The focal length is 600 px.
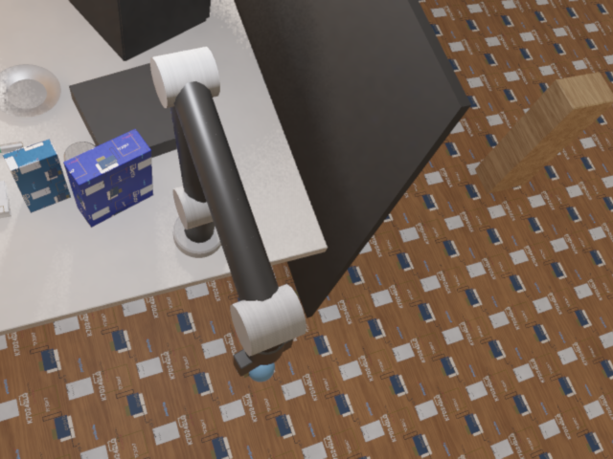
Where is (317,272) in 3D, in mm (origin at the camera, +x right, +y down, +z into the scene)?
(34, 131, 1833)

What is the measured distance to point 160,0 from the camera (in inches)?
56.88

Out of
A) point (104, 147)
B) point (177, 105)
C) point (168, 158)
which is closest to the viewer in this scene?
point (177, 105)

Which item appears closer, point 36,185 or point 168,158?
point 36,185

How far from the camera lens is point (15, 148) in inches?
53.71

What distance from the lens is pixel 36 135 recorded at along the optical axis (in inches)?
55.20

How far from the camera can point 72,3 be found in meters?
1.566

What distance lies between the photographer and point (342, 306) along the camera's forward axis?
210.1 centimetres

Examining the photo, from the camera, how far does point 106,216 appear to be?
1.338m

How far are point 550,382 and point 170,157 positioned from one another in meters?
1.577

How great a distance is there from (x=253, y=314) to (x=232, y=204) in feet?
0.588

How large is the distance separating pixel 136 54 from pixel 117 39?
0.069 metres

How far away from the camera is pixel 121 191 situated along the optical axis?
1.285m

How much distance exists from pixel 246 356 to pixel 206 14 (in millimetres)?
991

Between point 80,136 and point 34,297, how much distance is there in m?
0.401

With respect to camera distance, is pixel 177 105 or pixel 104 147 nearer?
pixel 177 105

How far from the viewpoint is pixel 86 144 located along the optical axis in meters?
1.296

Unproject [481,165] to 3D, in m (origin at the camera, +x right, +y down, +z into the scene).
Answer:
(0.716, -0.261, 2.420)

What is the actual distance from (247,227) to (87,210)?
479mm

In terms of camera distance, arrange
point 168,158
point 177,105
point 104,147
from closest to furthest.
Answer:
point 177,105, point 104,147, point 168,158

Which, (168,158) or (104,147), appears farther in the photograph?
(168,158)

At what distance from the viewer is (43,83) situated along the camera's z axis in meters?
1.455

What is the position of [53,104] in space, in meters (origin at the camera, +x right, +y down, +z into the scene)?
(-0.594, -0.293, 1.425)
